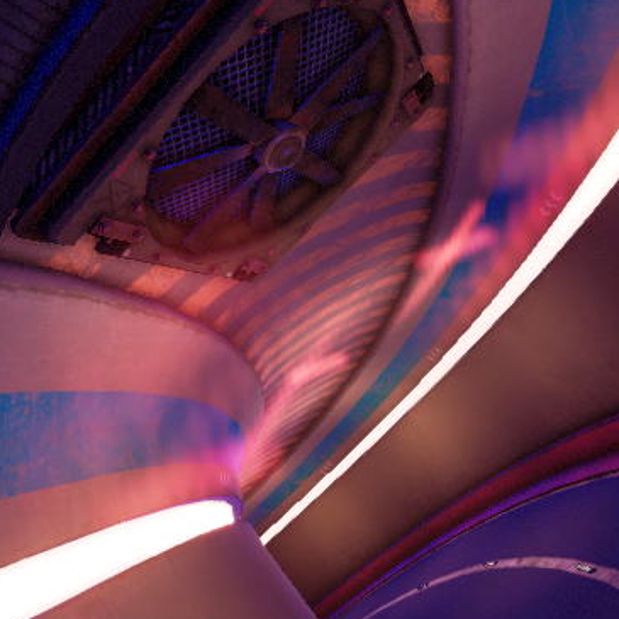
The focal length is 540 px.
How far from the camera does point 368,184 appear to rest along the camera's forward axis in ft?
48.1

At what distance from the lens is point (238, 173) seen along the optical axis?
9663mm

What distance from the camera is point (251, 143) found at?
8.69 meters

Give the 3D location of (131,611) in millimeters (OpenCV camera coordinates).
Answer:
(-2876, 5019, 9396)

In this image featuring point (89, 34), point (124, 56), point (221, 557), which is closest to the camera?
point (89, 34)

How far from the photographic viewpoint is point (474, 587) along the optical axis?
21763 millimetres

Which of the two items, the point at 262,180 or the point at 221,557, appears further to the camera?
the point at 221,557

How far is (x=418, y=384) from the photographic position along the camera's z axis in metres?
32.8

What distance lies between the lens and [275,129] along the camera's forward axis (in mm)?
8594

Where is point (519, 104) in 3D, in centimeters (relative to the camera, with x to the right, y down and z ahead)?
(516, -499, 1269)

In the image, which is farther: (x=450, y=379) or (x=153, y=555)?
(x=450, y=379)

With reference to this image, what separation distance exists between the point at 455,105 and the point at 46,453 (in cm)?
1095

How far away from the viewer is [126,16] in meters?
6.01

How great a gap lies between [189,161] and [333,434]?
3309cm

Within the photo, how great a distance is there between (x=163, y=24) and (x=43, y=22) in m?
1.40

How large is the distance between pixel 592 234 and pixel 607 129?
4.84 m

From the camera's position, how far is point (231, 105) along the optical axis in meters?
7.68

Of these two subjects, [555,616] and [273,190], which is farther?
[555,616]

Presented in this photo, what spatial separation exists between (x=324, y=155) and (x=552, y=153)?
747cm

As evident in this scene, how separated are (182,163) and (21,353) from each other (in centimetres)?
356

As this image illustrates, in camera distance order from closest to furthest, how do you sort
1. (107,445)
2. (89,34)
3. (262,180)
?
(89,34), (262,180), (107,445)

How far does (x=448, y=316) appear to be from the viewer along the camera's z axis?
87.7ft

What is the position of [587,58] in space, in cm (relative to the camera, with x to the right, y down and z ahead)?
(597, -536, 1098)
